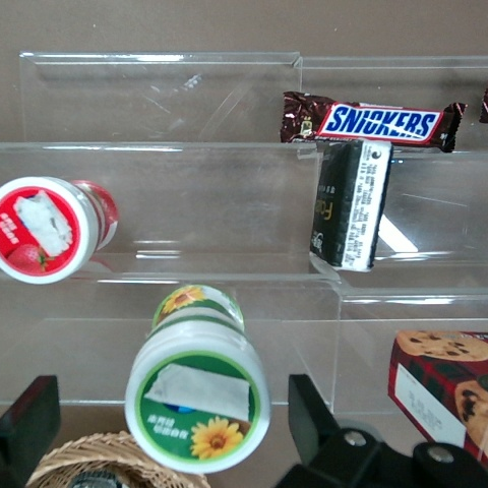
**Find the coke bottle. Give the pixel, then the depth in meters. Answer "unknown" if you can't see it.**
unknown

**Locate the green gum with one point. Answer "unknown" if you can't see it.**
(197, 400)

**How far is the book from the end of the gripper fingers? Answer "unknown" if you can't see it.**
unknown

